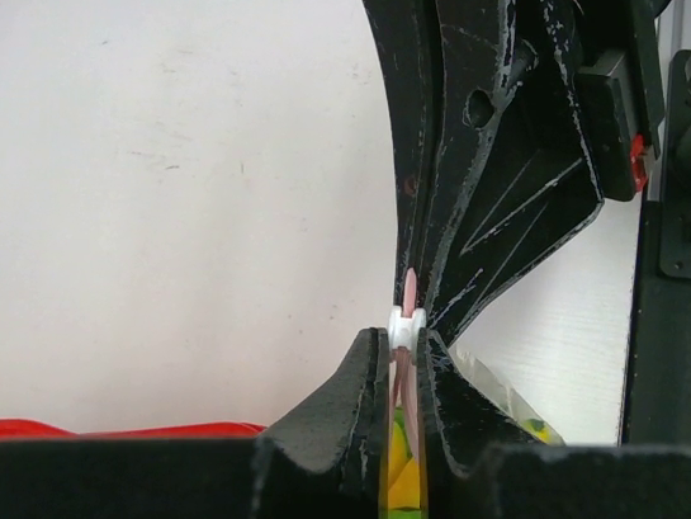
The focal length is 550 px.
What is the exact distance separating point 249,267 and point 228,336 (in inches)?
2.45

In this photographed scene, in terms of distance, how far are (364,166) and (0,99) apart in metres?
0.39

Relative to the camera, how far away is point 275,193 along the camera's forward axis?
50.4 cm

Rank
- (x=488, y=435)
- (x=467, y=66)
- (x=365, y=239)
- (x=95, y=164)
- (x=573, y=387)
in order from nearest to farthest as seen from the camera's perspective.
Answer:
(x=488, y=435), (x=467, y=66), (x=573, y=387), (x=365, y=239), (x=95, y=164)

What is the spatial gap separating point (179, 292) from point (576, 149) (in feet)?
1.34

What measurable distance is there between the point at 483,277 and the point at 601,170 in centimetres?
4.9

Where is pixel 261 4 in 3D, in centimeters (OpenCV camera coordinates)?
(-8.0, -24.8, 55.5)

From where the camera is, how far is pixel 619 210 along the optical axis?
43.0cm

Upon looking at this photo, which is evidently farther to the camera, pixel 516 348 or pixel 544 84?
pixel 516 348

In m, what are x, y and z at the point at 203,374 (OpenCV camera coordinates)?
(-0.118, 0.098, 0.479)

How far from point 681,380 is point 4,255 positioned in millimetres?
605

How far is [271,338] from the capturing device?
18.62 inches

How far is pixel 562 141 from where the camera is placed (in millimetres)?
160

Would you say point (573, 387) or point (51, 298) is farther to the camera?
point (51, 298)

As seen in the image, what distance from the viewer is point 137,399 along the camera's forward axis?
487 millimetres

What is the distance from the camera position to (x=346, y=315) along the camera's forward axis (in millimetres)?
463

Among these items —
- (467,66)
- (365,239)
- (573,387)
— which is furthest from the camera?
(365,239)

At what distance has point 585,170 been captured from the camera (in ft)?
0.54

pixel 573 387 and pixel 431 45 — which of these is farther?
pixel 573 387

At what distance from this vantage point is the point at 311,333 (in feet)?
1.53

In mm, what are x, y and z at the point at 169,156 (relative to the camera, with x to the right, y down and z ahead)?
(-162, -95, 538)

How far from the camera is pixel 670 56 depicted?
447 millimetres

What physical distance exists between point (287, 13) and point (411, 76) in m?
0.44
